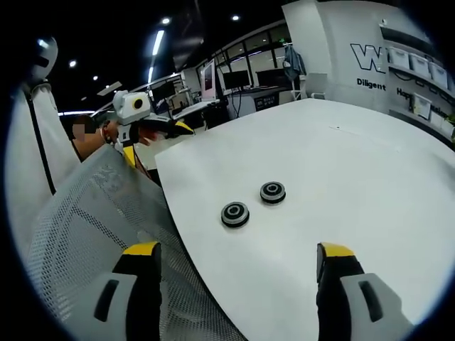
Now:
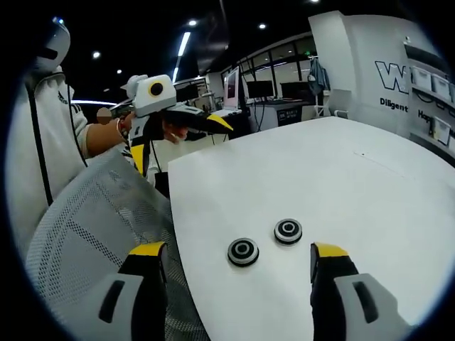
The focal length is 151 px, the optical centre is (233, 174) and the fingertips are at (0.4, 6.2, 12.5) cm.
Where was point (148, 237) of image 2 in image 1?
[145, 227]
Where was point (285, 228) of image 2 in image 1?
[269, 189]
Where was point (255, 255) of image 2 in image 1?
[246, 215]
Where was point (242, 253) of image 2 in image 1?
[234, 214]
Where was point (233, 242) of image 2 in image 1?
[225, 206]
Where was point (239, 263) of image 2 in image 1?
[231, 224]
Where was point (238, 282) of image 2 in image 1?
[233, 241]
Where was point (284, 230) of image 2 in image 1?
[269, 190]
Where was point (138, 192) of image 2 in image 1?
[132, 182]
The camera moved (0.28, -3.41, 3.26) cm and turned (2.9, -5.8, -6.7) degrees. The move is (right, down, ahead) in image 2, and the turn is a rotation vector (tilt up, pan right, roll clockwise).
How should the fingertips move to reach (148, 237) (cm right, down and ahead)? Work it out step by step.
Same point in image 1: (145, 227)
Lens distortion: too large to triangulate
Depth by eye ≈ 21.0 cm
Right of the camera ≈ -14.5 cm
Down from the camera ≈ 10.7 cm
Offset = (right, down, depth) − fingertips = (-14.5, 10.7, 21.0) − (0.4, 6.2, 12.5) = (-14.9, 4.5, 8.5) cm
Between the fingers? no
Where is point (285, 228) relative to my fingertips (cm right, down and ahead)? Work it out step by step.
Same point in image 1: (269, 189)
Lens distortion: too large to triangulate
Depth by eye ≈ 20.3 cm
Right of the camera ≈ 7.6 cm
Down from the camera ≈ 8.0 cm
Offset = (right, down, depth) − fingertips = (7.6, 8.0, 20.3) − (0.4, 6.2, 12.5) = (7.2, 1.8, 7.8) cm
Between the fingers? no
